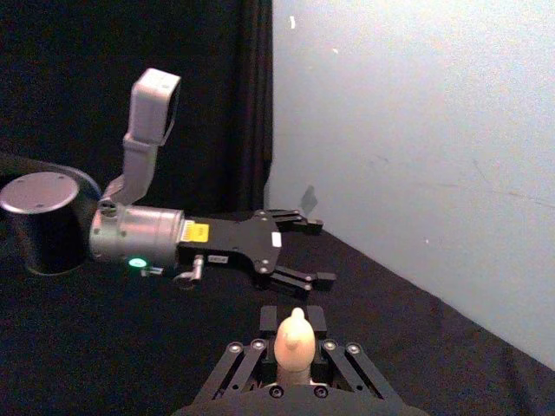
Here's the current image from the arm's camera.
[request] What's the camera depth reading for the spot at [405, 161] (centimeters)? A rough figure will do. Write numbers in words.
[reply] fifty-five centimetres
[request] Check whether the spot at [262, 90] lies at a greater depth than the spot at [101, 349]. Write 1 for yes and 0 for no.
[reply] 1
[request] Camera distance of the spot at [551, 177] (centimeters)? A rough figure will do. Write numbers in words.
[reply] thirty-seven centimetres
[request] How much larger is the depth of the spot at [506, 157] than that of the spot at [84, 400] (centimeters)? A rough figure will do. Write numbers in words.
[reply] eleven centimetres
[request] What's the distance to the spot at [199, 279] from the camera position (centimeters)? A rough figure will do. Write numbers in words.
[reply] thirty centimetres
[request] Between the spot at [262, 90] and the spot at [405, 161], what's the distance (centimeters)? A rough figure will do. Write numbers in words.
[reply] fifty centimetres
